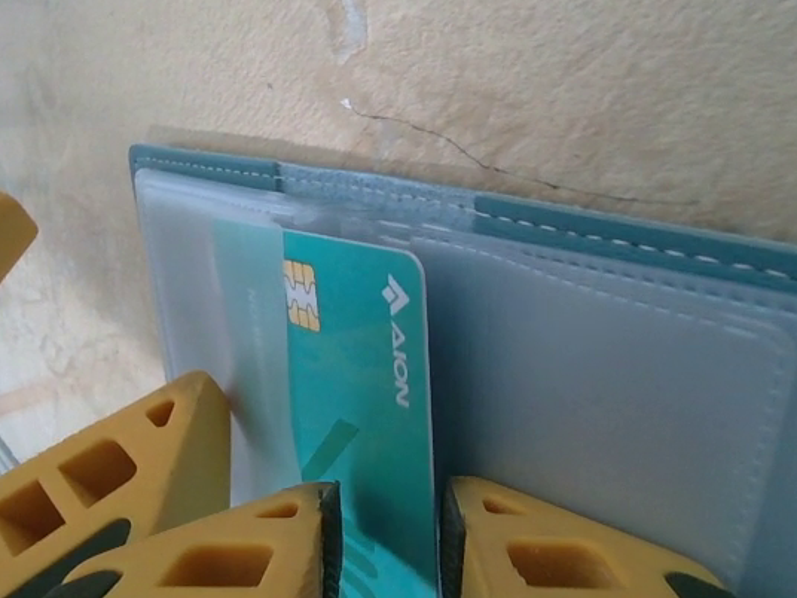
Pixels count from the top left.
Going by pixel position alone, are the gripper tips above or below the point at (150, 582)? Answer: above
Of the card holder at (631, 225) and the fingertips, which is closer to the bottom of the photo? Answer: the fingertips
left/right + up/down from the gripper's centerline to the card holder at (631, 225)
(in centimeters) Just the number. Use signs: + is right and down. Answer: +2.7, -5.0
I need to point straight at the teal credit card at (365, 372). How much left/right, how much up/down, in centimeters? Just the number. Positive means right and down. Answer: -0.4, -2.1
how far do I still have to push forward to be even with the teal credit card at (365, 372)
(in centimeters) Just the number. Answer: 0.6
